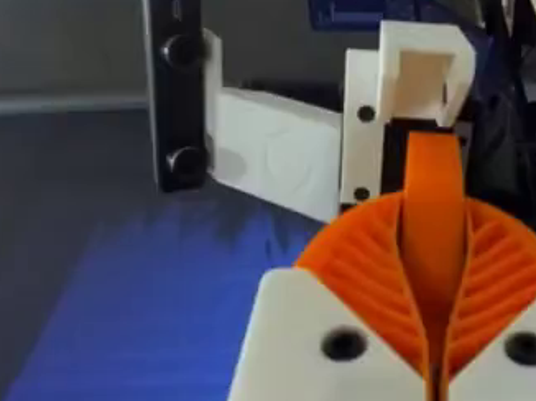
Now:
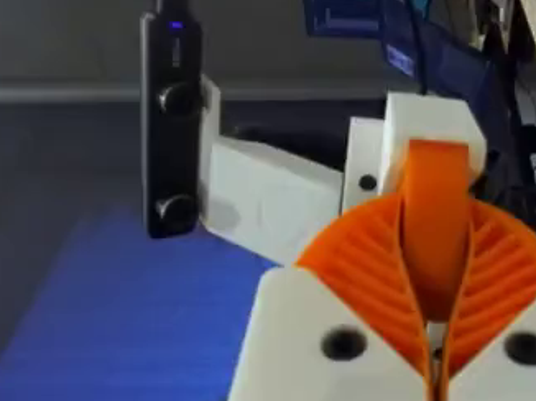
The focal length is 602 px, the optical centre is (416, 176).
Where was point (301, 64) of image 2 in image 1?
[308, 64]
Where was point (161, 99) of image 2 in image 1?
[165, 51]
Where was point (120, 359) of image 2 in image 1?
[139, 359]
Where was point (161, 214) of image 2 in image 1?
[171, 166]
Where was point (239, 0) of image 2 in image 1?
[244, 2]
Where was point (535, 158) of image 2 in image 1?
out of view
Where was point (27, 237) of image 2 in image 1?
[43, 243]
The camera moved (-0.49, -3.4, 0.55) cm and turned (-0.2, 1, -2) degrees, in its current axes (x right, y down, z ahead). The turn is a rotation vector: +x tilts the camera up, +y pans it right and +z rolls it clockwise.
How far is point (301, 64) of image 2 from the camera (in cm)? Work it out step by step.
Same point in image 1: (308, 64)
Lens distortion: small
Corrected for the turn = (308, 64) rotated by (0.2, -1, 2) degrees = (301, 58)
Shift in y = 58 - 64 = -6 px, too small to triangulate
Depth ≈ 290.4 cm
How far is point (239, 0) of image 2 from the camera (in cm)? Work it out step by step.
Same point in image 1: (244, 2)
Lens distortion: small
Corrected for the turn = (244, 2) rotated by (0.2, -1, 2) degrees = (239, -7)
Shift in y = -7 - 0 = -7 px, too small to triangulate
Depth ≈ 273.1 cm
